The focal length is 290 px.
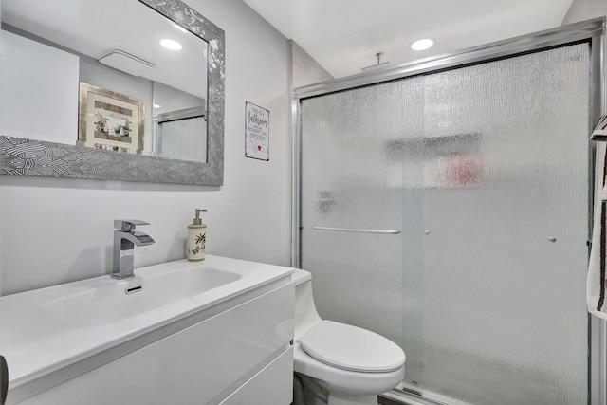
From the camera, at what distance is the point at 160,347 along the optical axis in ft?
1.96

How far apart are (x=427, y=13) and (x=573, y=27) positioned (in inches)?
26.8

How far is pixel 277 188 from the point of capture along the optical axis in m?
1.81

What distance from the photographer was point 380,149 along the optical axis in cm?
161

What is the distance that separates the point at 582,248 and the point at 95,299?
175cm

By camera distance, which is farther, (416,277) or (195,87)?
(416,277)

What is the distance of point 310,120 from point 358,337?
4.21 ft

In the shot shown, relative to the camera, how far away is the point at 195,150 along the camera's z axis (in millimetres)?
1253

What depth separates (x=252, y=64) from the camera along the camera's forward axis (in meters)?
1.59

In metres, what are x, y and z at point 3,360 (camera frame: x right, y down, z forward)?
(-0.23, 0.12, 0.22)

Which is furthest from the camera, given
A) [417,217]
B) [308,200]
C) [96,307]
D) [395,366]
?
[308,200]

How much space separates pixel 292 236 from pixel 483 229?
42.3 inches

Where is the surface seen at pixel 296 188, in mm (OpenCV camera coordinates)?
(-47, -94, 1907)

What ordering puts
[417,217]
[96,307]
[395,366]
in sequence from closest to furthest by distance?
[96,307]
[395,366]
[417,217]

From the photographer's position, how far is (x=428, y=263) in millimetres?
1479

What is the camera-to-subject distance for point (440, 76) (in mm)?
1448

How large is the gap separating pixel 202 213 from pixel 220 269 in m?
0.36

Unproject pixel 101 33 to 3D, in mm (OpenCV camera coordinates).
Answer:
(-656, -547, 938)

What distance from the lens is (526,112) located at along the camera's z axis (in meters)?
1.26

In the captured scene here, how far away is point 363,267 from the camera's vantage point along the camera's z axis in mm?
1663

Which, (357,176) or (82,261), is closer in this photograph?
(82,261)

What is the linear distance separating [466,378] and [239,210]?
4.55ft
